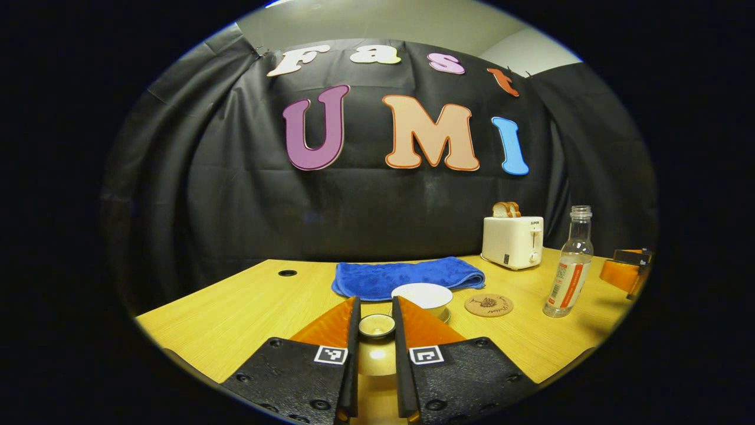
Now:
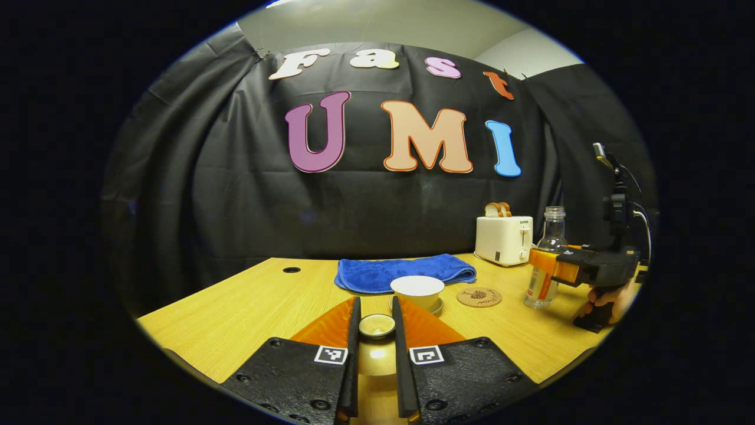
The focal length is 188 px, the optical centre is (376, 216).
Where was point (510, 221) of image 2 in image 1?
[520, 222]
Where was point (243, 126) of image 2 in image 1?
[240, 123]
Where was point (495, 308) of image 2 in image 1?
[507, 318]
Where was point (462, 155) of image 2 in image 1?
[468, 152]
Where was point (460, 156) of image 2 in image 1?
[466, 153]
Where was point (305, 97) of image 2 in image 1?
[303, 92]
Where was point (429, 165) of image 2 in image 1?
[434, 162]
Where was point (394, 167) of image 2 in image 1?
[396, 164]
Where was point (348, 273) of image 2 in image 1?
[347, 277]
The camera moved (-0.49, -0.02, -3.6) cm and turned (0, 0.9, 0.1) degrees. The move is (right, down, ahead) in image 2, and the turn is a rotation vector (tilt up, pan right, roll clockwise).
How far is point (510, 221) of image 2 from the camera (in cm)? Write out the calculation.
Same point in image 1: (520, 222)
Lens distortion: too large to triangulate
Depth by eye: about 42.0 cm
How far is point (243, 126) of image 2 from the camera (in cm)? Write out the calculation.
Same point in image 1: (240, 123)
Lens distortion: too large to triangulate
Depth by eye: about 51.2 cm
